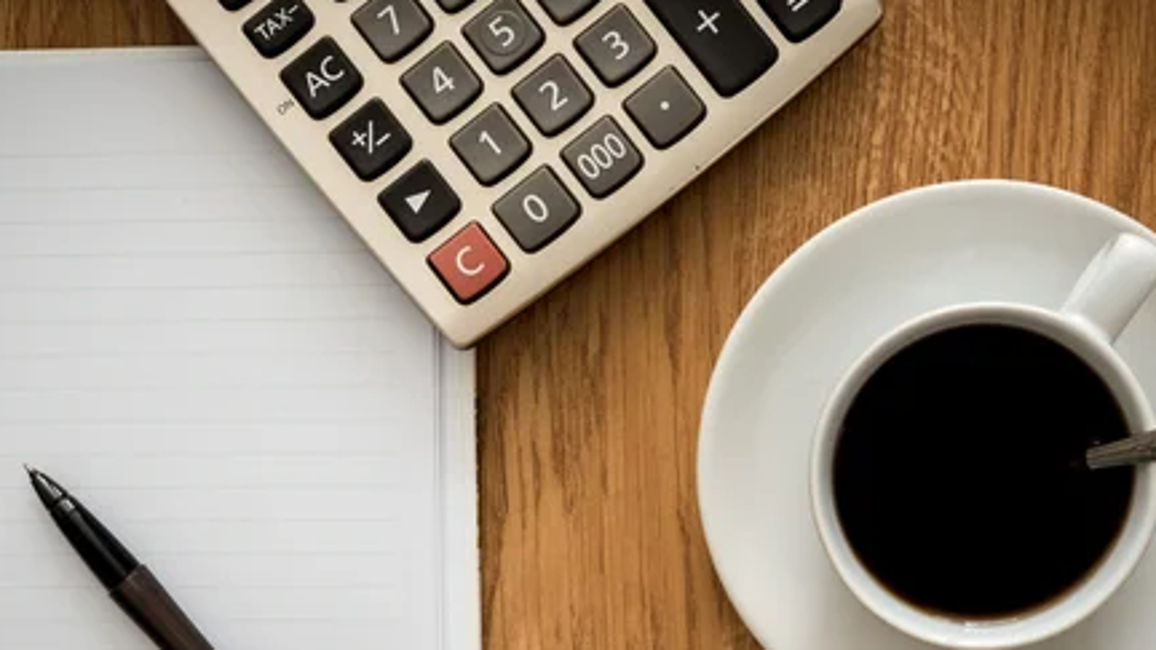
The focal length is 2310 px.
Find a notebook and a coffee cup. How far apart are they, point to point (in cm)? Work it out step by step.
Notebook: pixel (161, 426), depth ≈ 61.3 cm
Coffee cup: pixel (991, 464), depth ≈ 56.1 cm
Gap in the image plane ≈ 21.0 cm
Depth gap = 61.3 − 56.1 = 5.2 cm
Straight-line distance = √(gap in the image plane² + depth gap²) = √(21.0² + 5.2²) = 21.6 cm
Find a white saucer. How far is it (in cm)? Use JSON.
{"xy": [798, 386], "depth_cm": 58.0}
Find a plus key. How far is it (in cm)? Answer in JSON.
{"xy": [710, 22], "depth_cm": 58.2}
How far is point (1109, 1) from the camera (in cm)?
60.0
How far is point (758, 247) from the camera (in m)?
0.606
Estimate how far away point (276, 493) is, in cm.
61.3
